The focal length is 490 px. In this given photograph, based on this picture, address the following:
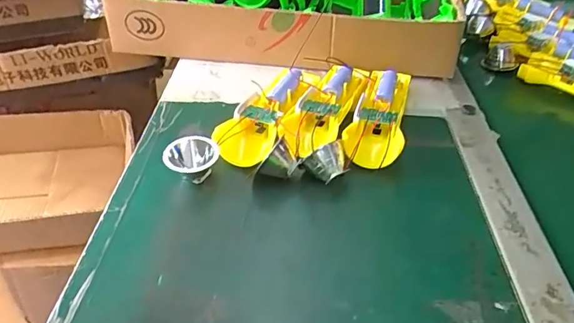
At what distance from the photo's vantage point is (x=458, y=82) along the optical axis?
0.57 metres

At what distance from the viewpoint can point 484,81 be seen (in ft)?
2.11

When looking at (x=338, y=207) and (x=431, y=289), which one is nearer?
(x=431, y=289)

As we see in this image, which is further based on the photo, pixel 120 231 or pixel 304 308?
pixel 120 231

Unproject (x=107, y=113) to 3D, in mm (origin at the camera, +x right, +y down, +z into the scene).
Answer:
(-272, -73, 742)

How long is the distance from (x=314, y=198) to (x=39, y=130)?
52.6 cm

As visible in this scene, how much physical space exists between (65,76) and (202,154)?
0.41 m

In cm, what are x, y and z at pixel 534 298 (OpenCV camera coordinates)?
(16.4, 9.1, 32.3)

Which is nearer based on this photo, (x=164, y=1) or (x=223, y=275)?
(x=223, y=275)

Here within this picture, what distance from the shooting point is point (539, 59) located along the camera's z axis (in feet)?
1.99

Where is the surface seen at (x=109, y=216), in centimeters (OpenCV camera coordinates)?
(-13.6, 4.2, 37.5)

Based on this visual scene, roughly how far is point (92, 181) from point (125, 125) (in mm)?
99

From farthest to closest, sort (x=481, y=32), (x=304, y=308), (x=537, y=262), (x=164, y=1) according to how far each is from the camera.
1. (x=481, y=32)
2. (x=164, y=1)
3. (x=537, y=262)
4. (x=304, y=308)

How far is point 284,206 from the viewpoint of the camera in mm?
395

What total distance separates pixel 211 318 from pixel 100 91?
0.52 m

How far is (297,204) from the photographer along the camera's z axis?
396 millimetres

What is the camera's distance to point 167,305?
1.025 ft

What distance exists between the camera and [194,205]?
15.10 inches

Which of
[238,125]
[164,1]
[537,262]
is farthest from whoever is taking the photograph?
[164,1]

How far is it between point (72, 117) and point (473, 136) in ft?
1.87

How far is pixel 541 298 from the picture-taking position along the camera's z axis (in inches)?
12.73

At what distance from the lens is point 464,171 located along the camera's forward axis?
0.43 meters

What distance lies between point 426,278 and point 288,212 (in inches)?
4.53
